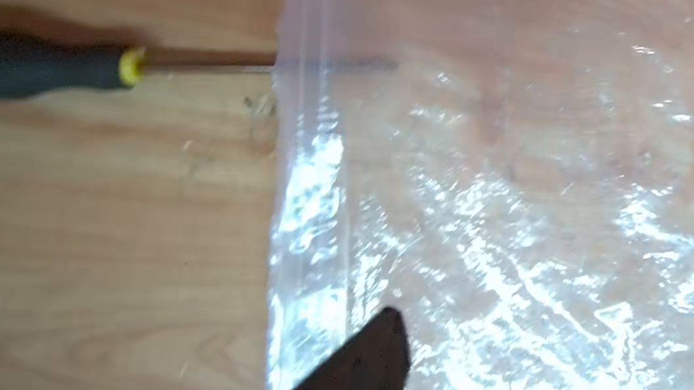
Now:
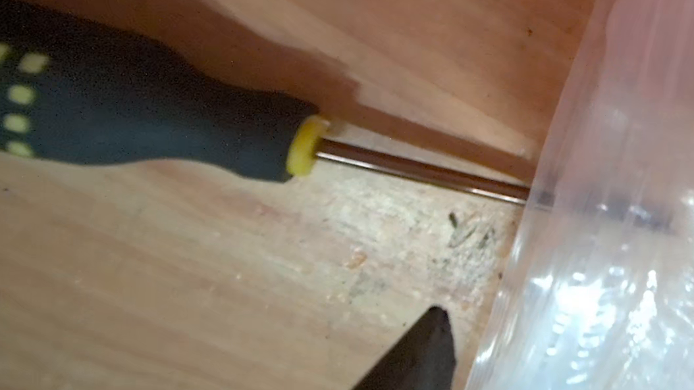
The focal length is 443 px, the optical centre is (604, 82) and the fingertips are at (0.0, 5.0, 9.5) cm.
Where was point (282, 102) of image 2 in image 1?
[109, 48]
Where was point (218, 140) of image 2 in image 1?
[73, 69]
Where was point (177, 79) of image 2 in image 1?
[37, 47]
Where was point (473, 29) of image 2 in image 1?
out of view
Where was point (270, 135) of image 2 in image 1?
[104, 62]
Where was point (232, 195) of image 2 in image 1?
[93, 125]
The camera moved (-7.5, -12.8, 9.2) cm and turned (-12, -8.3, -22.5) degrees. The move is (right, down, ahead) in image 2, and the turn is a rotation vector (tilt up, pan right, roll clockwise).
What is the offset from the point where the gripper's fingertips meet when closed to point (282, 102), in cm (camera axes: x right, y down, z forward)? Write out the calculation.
In image 1: (109, 48)
Lens distortion: small
Corrected for the turn = (109, 48) rotated by (12, 8.3, 22.5) degrees = (265, -203)
Parallax in y = -203 - 102 = -305 px
Pixels from centre = -203 - 82 = -285 px
Depth = (focal length * move down - pixels from centre * move ahead) / parallax = (443 * (-12.8) - (-285) * 9.2) / (-305) = (-5670.4 - (-2622)) / (-305) = -3048.4 / (-305) = 10.0 cm
Right of the camera = (x - centre x) * depth / focal length = (282 - 604) * 10.0 / 443 = -7.3 cm
Down from the camera = (y - centre y) * depth / focal length = (102 - 82) * 10.0 / 443 = 0.5 cm
From the fingertips = (right, down, depth) - fingertips = (-7.3, 0.5, 10.0) - (0.0, 5.0, 9.5) = (-7.3, -4.5, 0.5) cm
If I closed now, would that point be between the fingertips? no
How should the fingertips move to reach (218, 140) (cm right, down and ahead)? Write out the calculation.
In image 1: (73, 69)
Lens distortion: small
Corrected for the turn = (73, 69) rotated by (12, 8.3, 22.5) degrees = (233, -194)
Parallax in y = -194 - 140 = -334 px
Pixels from centre = -194 - 82 = -276 px
Depth = (focal length * move down - pixels from centre * move ahead) / parallax = (443 * (-12.8) - (-276) * 9.2) / (-334) = (-5670.4 - (-2539.2)) / (-334) = -3131.2 / (-334) = 9.4 cm
Right of the camera = (x - centre x) * depth / focal length = (218 - 604) * 9.4 / 443 = -8.2 cm
Down from the camera = (y - centre y) * depth / focal length = (140 - 82) * 9.4 / 443 = 1.2 cm
From the fingertips = (right, down, depth) - fingertips = (-8.2, 1.2, 9.4) - (0.0, 5.0, 9.5) = (-8.2, -3.8, -0.1) cm
If I closed now, would that point be between the fingertips? no
